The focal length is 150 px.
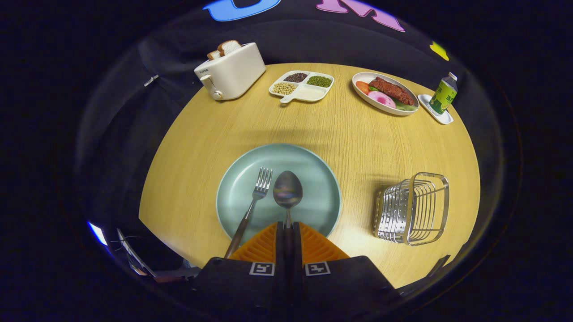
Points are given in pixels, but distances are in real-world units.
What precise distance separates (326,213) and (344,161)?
0.113 meters

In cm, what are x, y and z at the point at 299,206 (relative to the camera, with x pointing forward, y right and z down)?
(22.7, 1.4, 7.3)

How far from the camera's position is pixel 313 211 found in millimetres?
218

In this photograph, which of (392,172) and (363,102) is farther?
(363,102)

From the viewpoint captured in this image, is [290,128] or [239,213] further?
[290,128]

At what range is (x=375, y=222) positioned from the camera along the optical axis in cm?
19.2

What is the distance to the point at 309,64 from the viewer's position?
43.3cm

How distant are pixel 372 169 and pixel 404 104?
24.6cm

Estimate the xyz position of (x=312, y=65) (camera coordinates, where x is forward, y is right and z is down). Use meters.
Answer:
(0.424, 0.083, -0.439)

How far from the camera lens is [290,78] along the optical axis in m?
0.369

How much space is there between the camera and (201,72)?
0.263 m

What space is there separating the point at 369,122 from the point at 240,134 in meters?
0.295

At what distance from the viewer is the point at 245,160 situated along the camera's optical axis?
0.848ft

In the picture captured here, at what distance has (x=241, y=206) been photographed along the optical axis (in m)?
0.240

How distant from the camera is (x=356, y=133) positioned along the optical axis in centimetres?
27.3

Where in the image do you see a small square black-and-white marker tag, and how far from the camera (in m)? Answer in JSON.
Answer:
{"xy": [262, 269], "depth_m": 0.060}

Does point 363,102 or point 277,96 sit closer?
point 363,102

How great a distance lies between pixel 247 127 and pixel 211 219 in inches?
9.78
